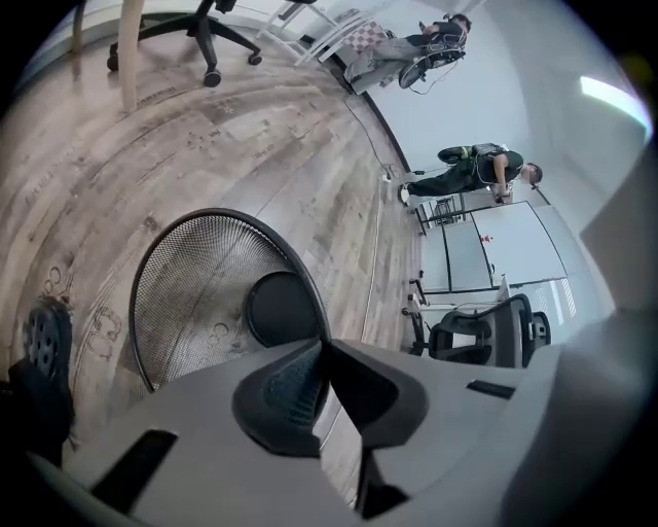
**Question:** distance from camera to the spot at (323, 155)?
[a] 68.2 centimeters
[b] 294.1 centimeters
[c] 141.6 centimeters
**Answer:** [a] 68.2 centimeters

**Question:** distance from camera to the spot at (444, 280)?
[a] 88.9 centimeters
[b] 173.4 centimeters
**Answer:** [b] 173.4 centimeters

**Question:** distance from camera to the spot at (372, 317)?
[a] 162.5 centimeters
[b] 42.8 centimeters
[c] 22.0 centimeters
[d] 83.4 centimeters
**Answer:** [d] 83.4 centimeters

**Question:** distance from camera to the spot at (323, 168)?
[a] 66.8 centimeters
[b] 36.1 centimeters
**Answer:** [a] 66.8 centimeters

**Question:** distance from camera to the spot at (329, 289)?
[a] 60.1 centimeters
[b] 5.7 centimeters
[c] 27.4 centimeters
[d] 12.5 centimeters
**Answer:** [a] 60.1 centimeters

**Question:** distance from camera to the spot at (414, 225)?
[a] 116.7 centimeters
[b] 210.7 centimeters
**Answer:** [b] 210.7 centimeters

